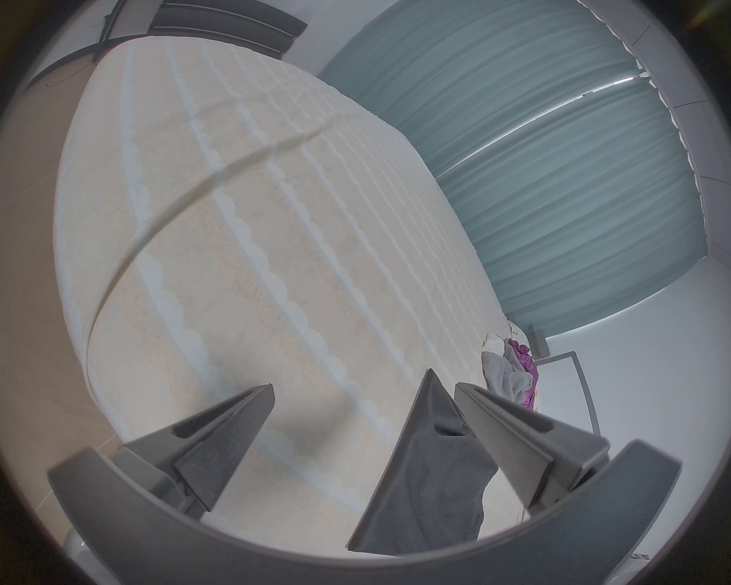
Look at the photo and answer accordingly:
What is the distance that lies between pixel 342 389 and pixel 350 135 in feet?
1.642

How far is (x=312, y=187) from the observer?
0.748 feet

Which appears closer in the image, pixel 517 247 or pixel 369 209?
pixel 369 209

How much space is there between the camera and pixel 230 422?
5.6 centimetres

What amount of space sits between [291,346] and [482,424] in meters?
0.134

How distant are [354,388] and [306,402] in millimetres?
50

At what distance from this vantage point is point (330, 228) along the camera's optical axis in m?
0.226

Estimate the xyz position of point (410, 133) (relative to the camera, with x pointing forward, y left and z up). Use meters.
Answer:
(1.256, -0.359, 1.236)

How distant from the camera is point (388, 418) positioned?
0.188 meters

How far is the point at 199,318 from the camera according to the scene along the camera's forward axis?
0.105m

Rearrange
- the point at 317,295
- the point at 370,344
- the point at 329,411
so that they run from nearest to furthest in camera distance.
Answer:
1. the point at 329,411
2. the point at 317,295
3. the point at 370,344

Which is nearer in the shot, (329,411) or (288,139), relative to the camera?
(329,411)

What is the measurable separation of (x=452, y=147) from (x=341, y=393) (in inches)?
65.89

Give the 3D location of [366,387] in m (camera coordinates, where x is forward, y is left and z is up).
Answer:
(0.183, -0.002, -0.094)

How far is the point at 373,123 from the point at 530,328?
1958 millimetres

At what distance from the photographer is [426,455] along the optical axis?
17.4cm

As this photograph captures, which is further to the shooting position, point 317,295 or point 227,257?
point 317,295

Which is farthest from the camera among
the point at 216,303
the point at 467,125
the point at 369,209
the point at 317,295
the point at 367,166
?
the point at 467,125

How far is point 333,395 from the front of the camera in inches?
6.10

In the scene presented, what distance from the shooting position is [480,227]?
1.344 m

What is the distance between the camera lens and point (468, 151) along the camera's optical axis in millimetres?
1136

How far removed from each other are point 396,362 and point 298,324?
5.06 inches

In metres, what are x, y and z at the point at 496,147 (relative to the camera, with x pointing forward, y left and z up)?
(1.028, -0.924, 1.020)
